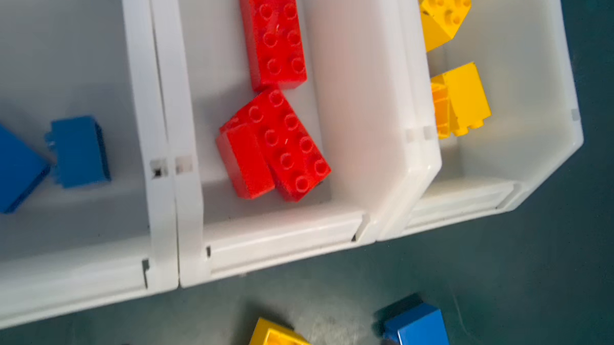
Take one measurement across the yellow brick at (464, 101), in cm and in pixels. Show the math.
Physical size: about 4.4 cm
Endpoints: (452, 70), (475, 128)
Size in the image = sqrt((475 - 452)^2 + (128 - 70)^2) = 62 px
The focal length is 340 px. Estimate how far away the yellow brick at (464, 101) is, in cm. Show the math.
Distance = focal length * physical size / size in the image = 340 * 4.4 / 62 = 24.1 cm
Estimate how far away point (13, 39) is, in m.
0.190
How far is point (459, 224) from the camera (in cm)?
27.2
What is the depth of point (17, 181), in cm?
17.4
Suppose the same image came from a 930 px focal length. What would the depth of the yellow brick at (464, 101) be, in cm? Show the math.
Distance = focal length * physical size / size in the image = 930 * 4.4 / 62 = 66.0 cm
